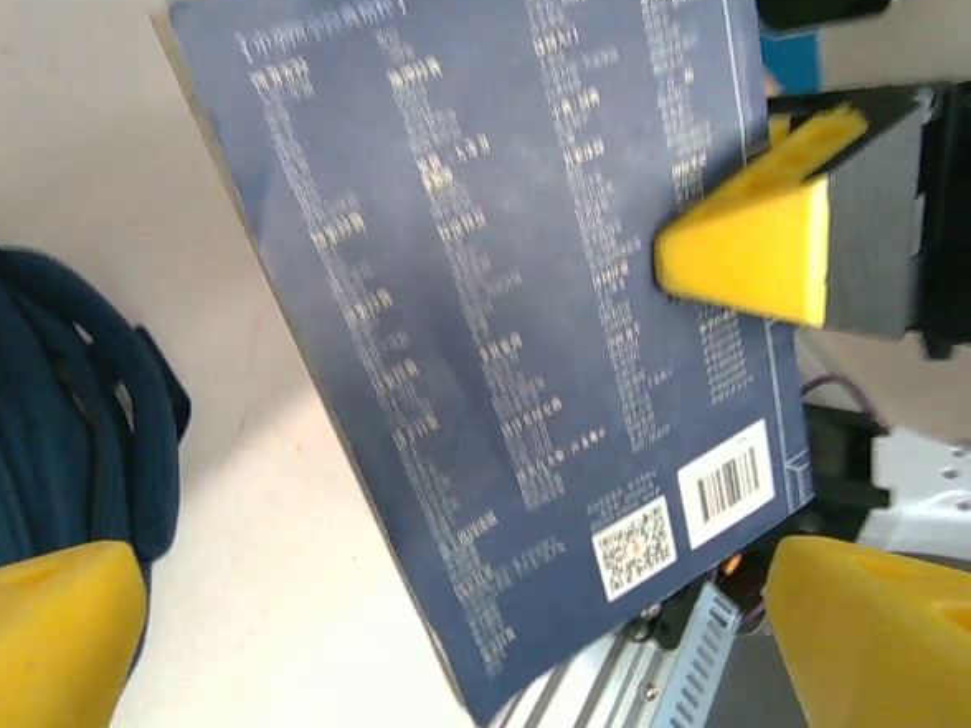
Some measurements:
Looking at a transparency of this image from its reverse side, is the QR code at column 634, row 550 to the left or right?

left

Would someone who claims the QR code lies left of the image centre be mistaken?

yes

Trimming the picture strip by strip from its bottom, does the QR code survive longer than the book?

no

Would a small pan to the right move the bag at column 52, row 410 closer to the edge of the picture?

yes

